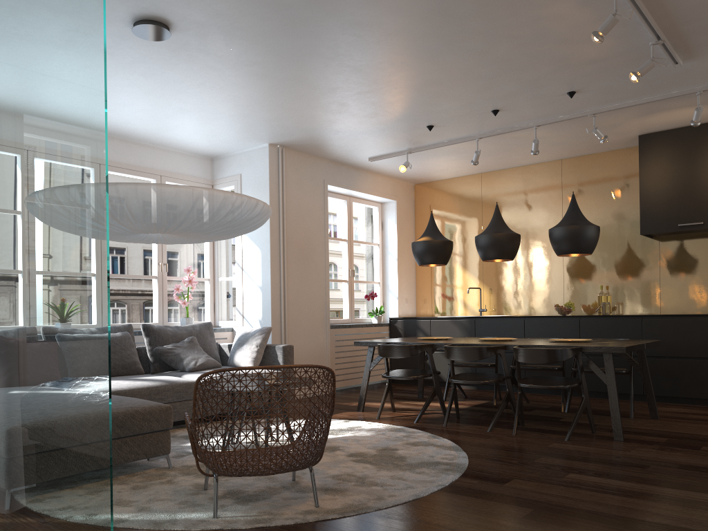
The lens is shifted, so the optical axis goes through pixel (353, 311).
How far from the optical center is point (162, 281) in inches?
261

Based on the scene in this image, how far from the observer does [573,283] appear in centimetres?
736

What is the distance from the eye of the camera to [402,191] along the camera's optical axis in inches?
336

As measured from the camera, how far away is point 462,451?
4.13 meters

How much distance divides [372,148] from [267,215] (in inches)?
128

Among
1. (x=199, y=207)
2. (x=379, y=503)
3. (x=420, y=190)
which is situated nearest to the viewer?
(x=379, y=503)

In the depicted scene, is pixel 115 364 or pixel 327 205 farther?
pixel 327 205

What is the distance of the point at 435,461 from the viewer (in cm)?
384

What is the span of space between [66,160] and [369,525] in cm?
194

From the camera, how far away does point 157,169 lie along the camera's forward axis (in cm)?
659

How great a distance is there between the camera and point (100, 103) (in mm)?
2079

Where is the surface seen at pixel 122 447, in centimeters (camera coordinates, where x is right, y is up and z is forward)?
(-133, -78, 351)

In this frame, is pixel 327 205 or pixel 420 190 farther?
pixel 420 190

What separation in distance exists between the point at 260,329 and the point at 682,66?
13.8ft

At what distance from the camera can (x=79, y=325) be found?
85.9 inches

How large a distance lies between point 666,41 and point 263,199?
401 centimetres

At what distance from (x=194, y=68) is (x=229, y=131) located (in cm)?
155

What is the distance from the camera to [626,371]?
536cm

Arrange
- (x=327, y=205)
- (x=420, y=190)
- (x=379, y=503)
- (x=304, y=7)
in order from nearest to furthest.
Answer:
1. (x=379, y=503)
2. (x=304, y=7)
3. (x=327, y=205)
4. (x=420, y=190)

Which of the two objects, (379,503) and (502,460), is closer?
(379,503)

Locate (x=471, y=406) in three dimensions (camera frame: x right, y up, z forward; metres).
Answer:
(1.17, -0.95, 6.09)

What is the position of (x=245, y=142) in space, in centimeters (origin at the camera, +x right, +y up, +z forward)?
(-115, 180, 650)

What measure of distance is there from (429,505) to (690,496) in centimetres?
133
